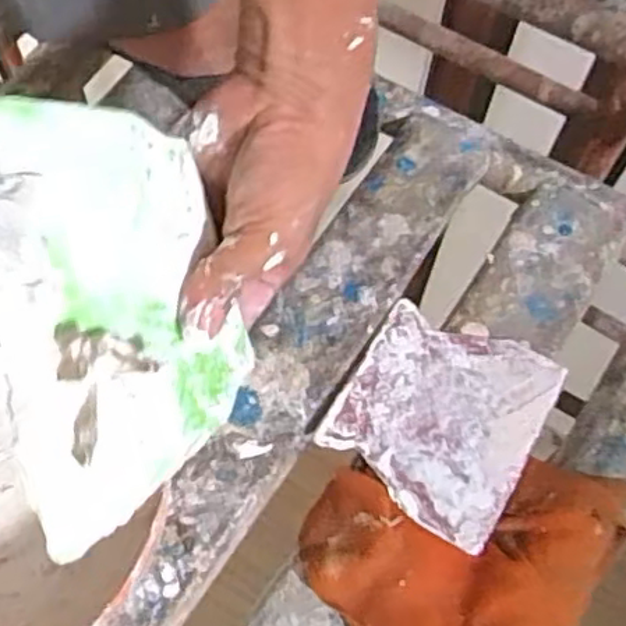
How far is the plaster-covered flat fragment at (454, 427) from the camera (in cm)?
47.4
